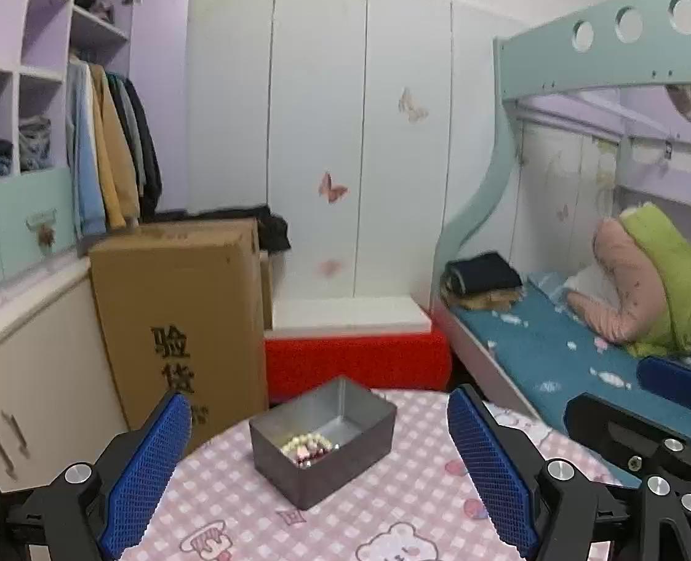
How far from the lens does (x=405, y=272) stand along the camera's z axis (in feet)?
5.875

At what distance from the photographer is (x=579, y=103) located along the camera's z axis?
157.2 centimetres

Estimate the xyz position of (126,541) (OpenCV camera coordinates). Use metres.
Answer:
(-0.049, 0.059, 0.061)

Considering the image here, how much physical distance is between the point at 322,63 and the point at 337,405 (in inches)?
57.17

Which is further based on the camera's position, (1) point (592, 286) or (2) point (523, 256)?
(2) point (523, 256)

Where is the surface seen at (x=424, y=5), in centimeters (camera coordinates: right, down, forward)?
(38.9, -127.1, 139.6)

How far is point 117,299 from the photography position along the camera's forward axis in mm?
903

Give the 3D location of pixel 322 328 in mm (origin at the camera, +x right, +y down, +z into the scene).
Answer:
(-90, 187, 1469)

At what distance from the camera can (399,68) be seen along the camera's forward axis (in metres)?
1.485

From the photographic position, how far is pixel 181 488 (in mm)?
349

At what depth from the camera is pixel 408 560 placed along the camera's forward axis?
28.4 centimetres

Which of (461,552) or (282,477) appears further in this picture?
(282,477)

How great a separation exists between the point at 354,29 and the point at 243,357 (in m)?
1.408

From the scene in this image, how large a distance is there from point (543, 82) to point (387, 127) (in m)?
0.708

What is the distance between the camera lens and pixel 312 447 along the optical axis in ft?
1.399

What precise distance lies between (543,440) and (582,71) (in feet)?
3.919

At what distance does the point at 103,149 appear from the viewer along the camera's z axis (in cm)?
94.4

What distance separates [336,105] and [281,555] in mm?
1583

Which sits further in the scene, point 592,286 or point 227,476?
point 592,286

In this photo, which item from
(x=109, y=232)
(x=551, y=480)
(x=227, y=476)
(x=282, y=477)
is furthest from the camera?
(x=109, y=232)

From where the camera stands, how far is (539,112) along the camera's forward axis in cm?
158.8

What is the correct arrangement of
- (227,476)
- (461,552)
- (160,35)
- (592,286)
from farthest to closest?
(592,286) → (160,35) → (227,476) → (461,552)

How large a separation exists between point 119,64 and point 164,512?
1.648 metres
